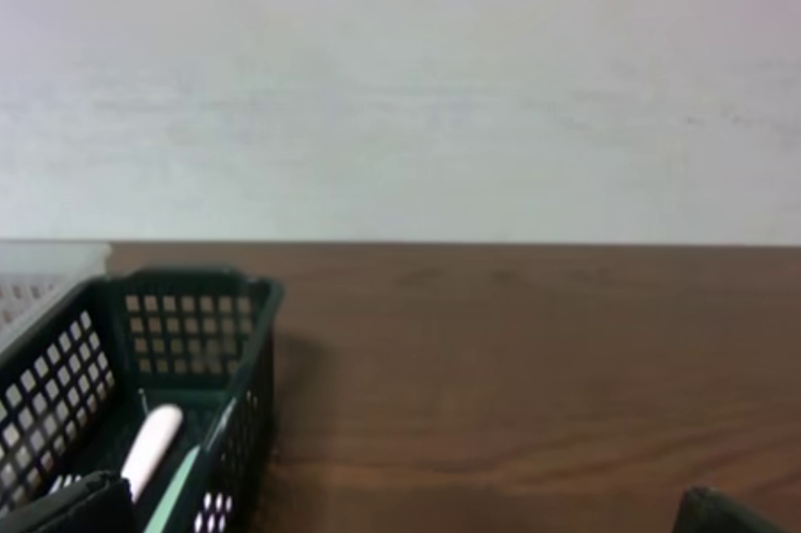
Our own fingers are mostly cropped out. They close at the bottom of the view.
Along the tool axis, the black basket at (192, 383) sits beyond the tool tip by 26.2 centimetres.
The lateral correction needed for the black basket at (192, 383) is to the left.
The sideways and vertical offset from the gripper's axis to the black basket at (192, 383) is 14.2 centimetres left and 13.2 centimetres down.
